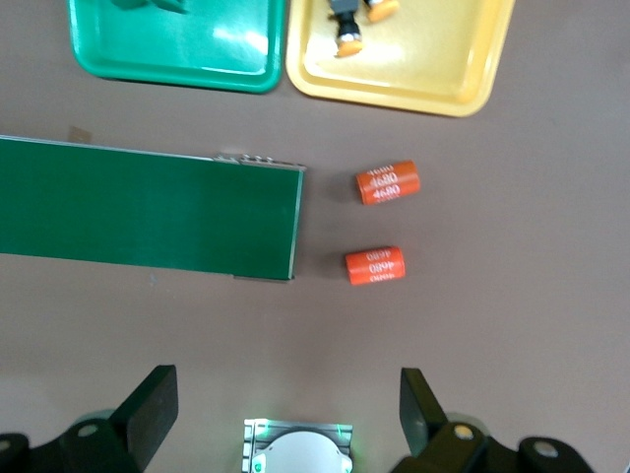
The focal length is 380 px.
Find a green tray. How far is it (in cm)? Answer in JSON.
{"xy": [221, 44], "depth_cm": 48.4}
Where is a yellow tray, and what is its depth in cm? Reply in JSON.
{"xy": [427, 59], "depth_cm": 50.0}
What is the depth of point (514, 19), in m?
0.487
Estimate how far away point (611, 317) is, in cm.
64.4
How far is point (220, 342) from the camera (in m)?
0.629
